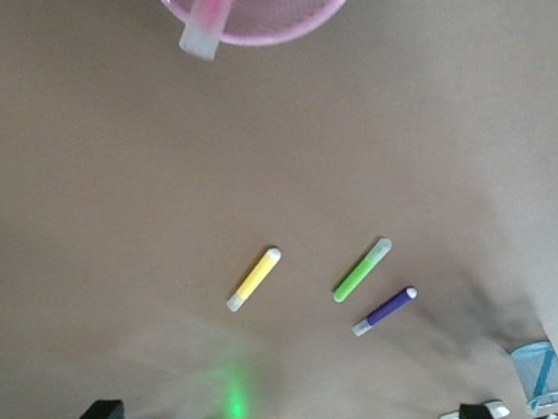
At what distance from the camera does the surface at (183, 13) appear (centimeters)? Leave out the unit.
24.8
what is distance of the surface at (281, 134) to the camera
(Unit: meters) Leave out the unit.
0.457
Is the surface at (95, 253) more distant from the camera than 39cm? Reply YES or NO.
YES
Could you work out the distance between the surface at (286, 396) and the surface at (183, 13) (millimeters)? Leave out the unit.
906
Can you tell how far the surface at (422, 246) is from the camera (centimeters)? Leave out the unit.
64.0
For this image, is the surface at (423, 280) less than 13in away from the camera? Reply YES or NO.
NO
